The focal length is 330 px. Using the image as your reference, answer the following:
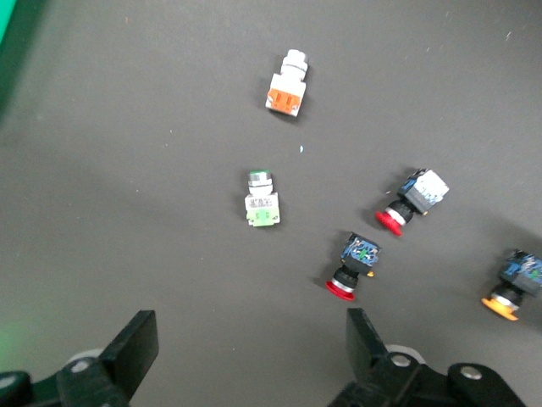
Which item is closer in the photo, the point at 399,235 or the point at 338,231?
the point at 399,235

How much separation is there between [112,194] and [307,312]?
29.2cm

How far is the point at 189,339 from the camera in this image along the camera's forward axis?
0.445 meters

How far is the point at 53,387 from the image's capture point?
102mm

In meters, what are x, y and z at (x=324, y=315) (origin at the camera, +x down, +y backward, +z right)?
(0.141, -0.427, 0.067)

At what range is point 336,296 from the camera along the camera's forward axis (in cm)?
42.1

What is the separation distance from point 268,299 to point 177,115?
0.256m

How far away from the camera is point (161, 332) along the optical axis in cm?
44.6

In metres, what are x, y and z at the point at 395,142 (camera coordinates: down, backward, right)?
(-0.075, -0.380, 0.141)

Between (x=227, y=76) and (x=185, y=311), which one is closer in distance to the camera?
(x=227, y=76)

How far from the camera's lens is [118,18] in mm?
371

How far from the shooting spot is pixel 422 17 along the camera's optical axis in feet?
1.155

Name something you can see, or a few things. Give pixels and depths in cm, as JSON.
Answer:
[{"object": "green-capped button", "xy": [262, 202], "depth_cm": 37.3}]

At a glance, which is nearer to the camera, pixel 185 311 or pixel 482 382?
pixel 482 382

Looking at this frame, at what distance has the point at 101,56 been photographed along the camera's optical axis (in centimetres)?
38.0

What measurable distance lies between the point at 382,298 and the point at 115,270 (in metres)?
0.350

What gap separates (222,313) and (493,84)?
42.4 cm

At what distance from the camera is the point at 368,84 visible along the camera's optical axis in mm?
369
